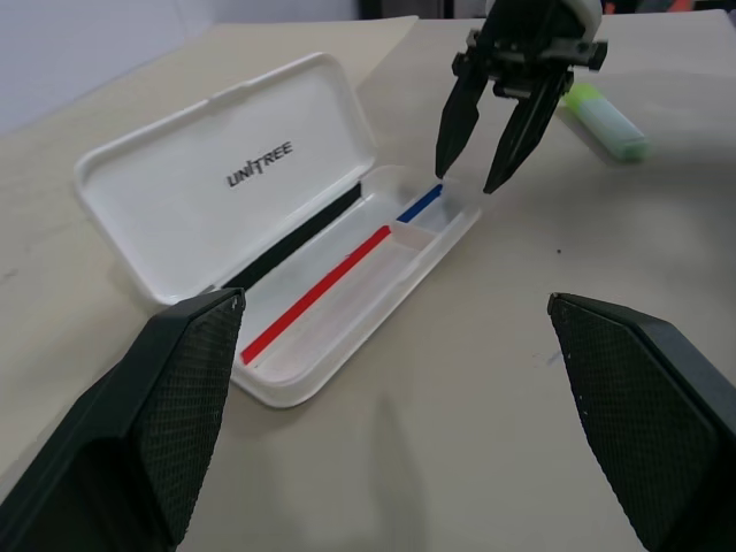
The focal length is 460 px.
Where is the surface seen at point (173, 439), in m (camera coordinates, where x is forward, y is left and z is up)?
(0.067, 0.029, -0.024)

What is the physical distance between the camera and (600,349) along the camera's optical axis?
0.083 metres

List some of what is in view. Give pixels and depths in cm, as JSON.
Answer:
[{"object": "pencil case", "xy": [292, 184], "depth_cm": 29.4}]

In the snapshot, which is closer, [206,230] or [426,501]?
[426,501]

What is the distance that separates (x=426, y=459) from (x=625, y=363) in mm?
128

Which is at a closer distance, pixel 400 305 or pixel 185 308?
pixel 185 308

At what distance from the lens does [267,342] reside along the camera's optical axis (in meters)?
0.246

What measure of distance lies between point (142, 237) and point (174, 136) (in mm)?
55

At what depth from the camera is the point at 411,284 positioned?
25.2 centimetres

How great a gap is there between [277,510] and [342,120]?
0.792 ft

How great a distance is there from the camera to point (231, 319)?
0.314ft

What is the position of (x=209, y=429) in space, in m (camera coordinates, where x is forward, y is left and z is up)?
(0.081, 0.028, -0.027)

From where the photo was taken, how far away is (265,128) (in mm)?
270

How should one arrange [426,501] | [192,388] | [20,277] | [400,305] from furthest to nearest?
[20,277] → [400,305] → [426,501] → [192,388]

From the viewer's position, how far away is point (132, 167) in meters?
0.222

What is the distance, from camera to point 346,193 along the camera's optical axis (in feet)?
1.082

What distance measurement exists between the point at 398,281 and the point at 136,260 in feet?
0.449

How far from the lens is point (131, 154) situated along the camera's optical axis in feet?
0.723
